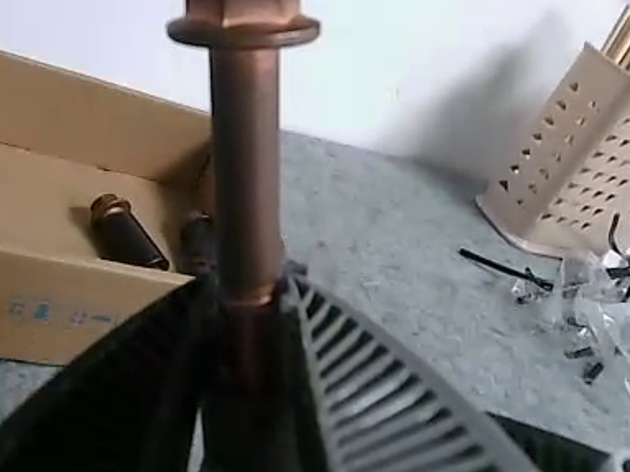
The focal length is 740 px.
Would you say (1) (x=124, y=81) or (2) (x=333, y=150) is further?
(2) (x=333, y=150)

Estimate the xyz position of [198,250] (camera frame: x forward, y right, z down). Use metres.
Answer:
(0.362, -0.057, 0.007)

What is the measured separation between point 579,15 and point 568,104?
9.4 centimetres

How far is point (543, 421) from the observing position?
417mm

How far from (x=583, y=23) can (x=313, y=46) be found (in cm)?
25.5

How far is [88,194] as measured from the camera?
1.228ft

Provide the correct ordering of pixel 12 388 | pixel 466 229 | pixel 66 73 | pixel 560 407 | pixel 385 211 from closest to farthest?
pixel 12 388 → pixel 66 73 → pixel 560 407 → pixel 385 211 → pixel 466 229

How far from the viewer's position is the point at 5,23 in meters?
0.429

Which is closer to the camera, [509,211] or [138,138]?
[138,138]

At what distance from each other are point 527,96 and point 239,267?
60.2 centimetres

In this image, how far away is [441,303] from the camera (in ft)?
1.545

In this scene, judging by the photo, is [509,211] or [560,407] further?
[509,211]

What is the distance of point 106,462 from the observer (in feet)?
0.279

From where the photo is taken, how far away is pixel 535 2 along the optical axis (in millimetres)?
600

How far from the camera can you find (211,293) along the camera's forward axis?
4.86 inches

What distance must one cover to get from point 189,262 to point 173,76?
7.42 inches

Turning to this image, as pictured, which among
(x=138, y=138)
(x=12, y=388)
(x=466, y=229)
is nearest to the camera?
(x=12, y=388)

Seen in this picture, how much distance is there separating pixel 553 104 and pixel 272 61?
546 millimetres

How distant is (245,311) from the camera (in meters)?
0.118

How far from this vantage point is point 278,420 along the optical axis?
0.126m

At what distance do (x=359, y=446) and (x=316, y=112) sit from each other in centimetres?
50.1

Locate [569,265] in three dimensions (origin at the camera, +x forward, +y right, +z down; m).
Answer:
(0.565, 0.189, 0.021)

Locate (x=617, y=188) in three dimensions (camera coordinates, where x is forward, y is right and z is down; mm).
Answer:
(613, 244, -39)
